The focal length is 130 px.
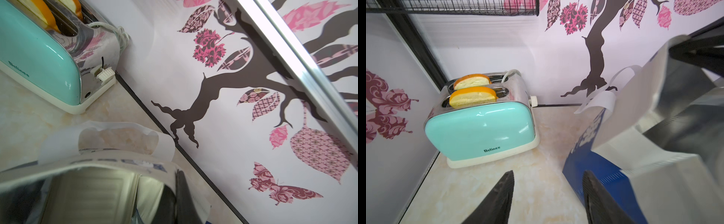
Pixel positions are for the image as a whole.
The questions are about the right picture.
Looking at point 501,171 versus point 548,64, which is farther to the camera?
point 548,64

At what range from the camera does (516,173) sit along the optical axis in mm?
363

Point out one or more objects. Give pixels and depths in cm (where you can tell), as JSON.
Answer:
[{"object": "mint toaster", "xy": [482, 130], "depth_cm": 29.9}, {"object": "takeout bag", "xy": [588, 166]}]

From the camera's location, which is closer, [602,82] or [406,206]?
[406,206]

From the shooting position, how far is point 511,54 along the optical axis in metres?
0.441

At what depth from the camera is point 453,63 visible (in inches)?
17.71

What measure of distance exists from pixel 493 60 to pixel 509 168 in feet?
1.134

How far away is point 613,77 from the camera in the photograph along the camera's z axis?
1.639 ft

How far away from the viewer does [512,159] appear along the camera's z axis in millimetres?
391

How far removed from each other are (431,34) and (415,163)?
372 mm

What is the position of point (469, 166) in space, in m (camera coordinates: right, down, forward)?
(-0.224, 0.160, 0.365)

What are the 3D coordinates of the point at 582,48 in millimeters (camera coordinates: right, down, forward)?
(124, -195, 437)

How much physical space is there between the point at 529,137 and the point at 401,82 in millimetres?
397

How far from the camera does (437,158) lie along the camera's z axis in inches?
15.54

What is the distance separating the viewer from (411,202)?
1.098 feet

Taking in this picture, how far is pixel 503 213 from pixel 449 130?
0.897 ft

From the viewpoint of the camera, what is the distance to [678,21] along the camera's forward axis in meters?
0.391

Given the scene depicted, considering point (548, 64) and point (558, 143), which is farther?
point (548, 64)
